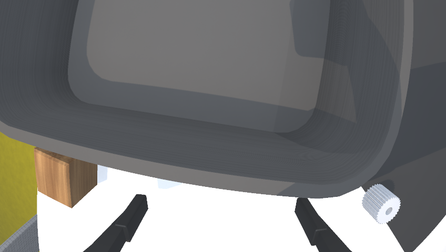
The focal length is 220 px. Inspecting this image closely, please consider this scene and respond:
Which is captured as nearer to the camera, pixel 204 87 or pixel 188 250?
pixel 204 87

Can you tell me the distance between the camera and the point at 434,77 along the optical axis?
125 millimetres

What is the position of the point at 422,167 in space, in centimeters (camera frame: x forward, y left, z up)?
(14.3, -18.5, -3.8)

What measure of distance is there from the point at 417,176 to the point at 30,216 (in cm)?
234.6

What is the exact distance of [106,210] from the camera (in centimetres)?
15.4

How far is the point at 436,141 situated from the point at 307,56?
16.1cm

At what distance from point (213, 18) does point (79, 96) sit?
0.105m

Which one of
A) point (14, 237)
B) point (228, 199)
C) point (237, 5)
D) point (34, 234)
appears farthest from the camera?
point (34, 234)

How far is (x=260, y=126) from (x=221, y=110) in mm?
25

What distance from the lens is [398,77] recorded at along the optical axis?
0.190 feet

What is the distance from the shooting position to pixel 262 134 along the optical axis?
0.400 feet

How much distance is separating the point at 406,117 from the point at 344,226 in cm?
10.5

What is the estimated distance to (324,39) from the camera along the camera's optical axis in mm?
121

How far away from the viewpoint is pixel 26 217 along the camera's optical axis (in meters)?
1.317

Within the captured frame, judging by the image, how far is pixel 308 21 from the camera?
119 mm

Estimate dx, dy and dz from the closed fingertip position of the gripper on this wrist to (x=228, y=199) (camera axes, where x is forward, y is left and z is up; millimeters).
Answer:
(24, -4, -3)

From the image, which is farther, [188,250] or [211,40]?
[188,250]

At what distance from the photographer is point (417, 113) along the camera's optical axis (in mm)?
133

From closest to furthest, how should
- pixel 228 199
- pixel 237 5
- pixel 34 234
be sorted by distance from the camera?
pixel 237 5 < pixel 228 199 < pixel 34 234

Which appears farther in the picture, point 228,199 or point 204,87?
point 228,199

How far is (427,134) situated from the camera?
137 mm

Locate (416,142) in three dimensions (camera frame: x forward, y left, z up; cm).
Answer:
(13.8, -16.7, -1.5)

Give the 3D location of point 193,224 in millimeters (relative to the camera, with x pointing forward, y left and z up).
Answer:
(154, 22, -74)

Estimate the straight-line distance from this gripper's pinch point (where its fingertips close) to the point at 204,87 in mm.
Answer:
72

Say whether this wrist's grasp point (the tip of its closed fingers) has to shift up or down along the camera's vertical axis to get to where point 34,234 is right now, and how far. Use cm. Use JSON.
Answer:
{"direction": "down", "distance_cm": 60.2}

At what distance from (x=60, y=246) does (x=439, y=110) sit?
0.406m
